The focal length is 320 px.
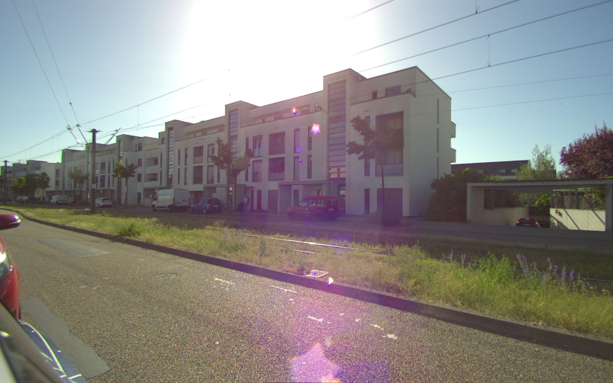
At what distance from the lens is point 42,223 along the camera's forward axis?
17.2m

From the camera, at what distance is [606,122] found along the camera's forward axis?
71.7 feet

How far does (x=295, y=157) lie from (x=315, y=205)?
40.7 feet

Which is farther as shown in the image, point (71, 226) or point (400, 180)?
point (400, 180)

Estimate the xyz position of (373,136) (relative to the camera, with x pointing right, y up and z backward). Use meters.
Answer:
(4.20, 3.09, -18.72)

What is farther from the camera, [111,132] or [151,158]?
[151,158]

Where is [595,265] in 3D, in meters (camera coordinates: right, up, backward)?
(6.36, -1.59, -6.89)

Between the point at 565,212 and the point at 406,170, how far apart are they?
41.7 ft

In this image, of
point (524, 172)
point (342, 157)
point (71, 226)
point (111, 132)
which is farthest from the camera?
point (524, 172)

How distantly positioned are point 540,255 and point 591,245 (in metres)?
4.35

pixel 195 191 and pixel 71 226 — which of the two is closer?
pixel 71 226

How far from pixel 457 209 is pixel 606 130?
11.8m

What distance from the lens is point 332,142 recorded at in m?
31.7

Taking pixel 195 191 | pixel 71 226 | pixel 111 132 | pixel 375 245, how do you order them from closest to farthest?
pixel 375 245 < pixel 71 226 < pixel 111 132 < pixel 195 191

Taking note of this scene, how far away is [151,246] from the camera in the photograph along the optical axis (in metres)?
8.78

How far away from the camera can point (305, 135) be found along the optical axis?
32.5 m

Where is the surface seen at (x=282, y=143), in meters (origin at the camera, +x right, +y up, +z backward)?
(-2.20, 5.28, -36.53)

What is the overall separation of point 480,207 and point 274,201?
20439mm

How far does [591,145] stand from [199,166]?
1627 inches

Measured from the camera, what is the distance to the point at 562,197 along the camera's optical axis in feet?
84.0

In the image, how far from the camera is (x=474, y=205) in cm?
2050

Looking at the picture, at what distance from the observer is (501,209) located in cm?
2585

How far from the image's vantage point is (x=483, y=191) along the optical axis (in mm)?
22074
